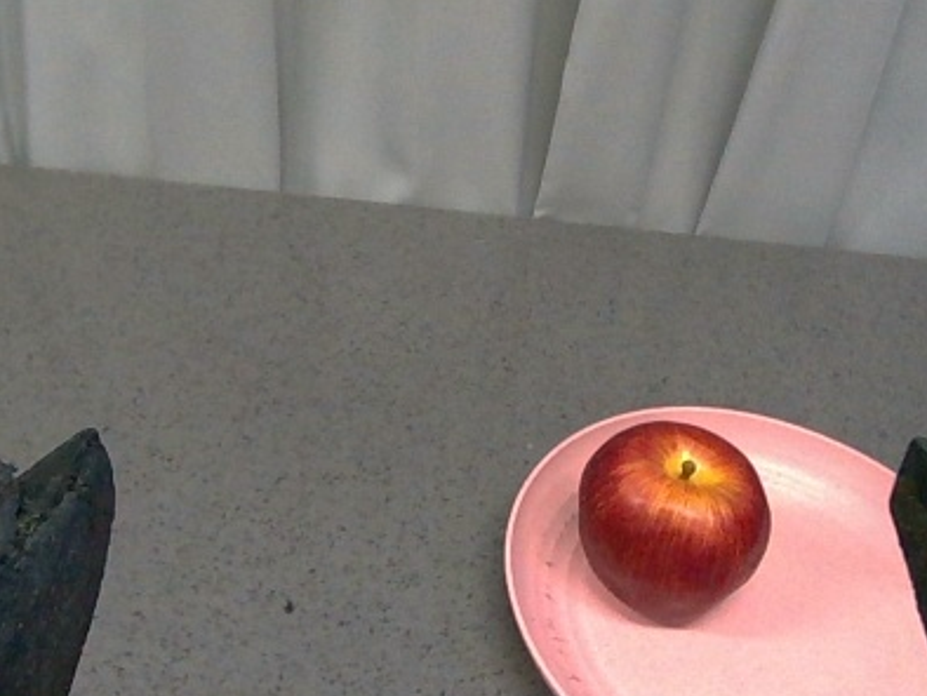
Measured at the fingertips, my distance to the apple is 303 mm.
